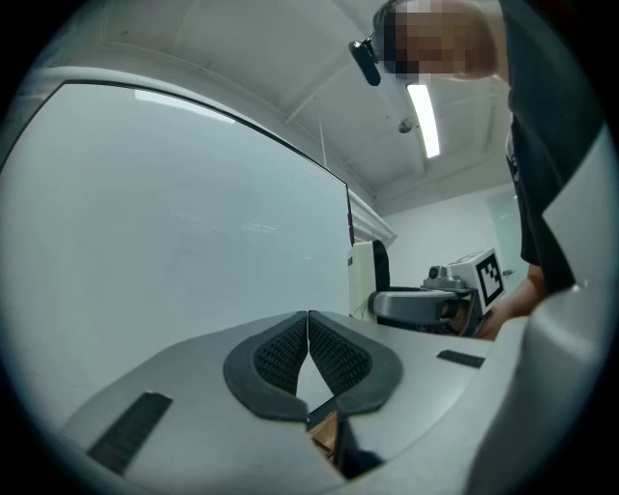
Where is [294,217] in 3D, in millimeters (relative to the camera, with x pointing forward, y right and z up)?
(425, -44, 84)

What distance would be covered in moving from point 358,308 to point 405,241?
3326 mm

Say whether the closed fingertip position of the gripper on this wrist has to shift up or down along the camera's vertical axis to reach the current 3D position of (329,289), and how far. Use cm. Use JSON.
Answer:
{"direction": "down", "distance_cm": 9.5}

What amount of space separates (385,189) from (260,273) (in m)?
3.85

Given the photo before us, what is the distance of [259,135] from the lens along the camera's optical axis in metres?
0.39

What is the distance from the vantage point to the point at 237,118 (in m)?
0.34

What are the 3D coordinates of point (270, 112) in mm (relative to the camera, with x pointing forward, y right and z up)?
(1407, -485, 1650)

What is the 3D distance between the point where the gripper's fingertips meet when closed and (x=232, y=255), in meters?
0.24

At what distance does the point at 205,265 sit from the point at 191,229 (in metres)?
0.07

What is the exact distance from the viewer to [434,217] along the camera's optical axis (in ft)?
8.00

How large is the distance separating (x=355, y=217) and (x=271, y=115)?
5.638 feet

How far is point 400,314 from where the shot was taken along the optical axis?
0.12m

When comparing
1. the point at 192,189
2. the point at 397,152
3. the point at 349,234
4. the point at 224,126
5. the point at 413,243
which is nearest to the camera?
the point at 192,189

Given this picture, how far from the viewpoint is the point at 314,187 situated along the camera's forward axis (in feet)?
1.72

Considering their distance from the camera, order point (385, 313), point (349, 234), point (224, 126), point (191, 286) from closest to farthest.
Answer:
point (385, 313) < point (191, 286) < point (224, 126) < point (349, 234)

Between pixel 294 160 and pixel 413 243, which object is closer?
pixel 294 160

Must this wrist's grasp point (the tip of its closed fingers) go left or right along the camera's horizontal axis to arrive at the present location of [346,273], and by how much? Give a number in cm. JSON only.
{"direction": "right", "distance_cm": 13.9}

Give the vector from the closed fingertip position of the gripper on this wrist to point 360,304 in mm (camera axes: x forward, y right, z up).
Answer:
(29, 44, -7)

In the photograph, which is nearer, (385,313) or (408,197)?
(385,313)

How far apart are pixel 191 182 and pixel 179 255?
0.15 meters

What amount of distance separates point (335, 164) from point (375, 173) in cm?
120.4

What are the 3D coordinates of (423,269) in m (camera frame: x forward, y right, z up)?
(2.445, 2.254, -0.479)

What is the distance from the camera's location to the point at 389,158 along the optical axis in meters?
2.46

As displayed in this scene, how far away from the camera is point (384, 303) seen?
0.13 metres

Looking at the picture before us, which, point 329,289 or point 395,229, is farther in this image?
point 395,229

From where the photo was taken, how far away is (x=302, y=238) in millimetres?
430

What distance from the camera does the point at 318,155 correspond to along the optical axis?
2.00m
